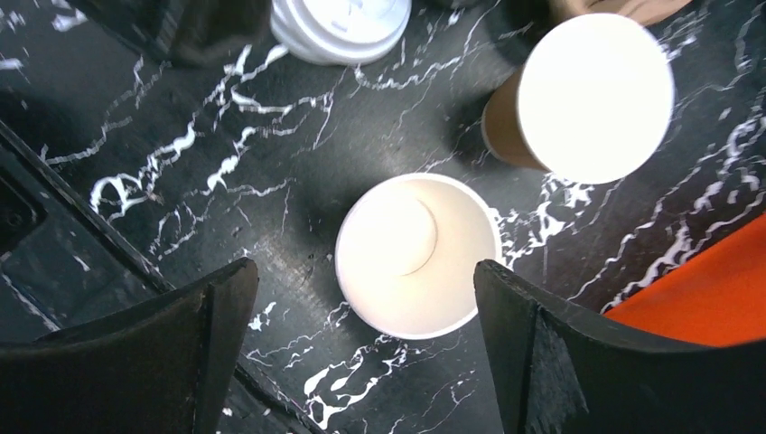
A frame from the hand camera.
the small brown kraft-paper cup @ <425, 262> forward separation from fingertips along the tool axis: 82mm
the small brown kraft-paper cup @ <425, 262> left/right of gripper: Right
